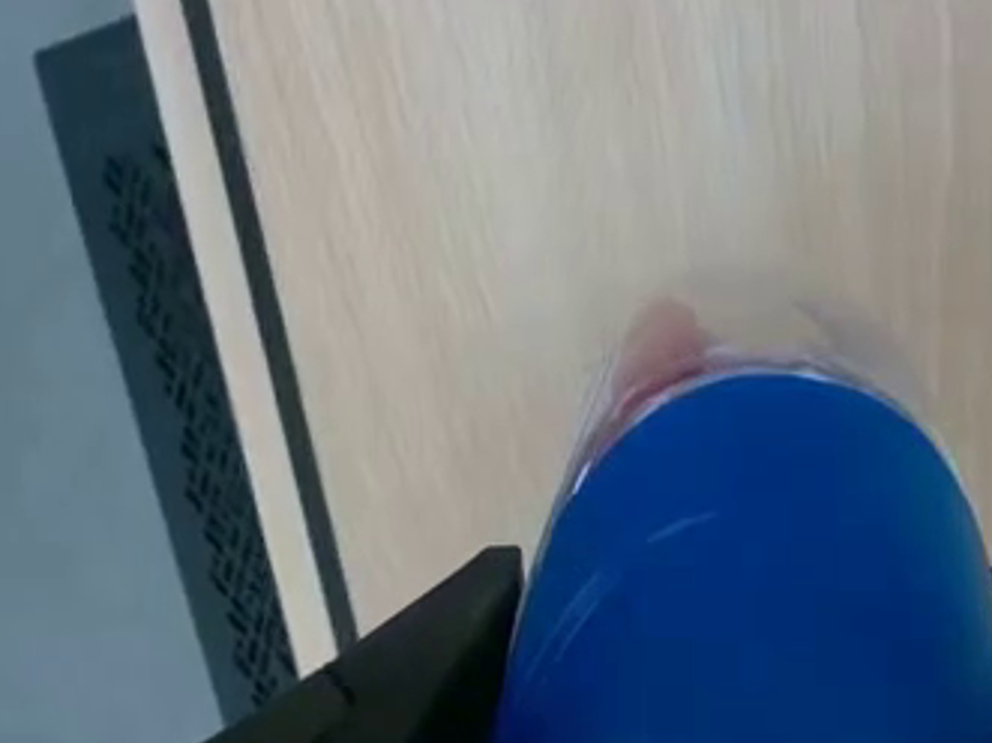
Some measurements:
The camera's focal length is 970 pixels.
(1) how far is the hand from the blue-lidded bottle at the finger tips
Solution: Around 4.1 cm.
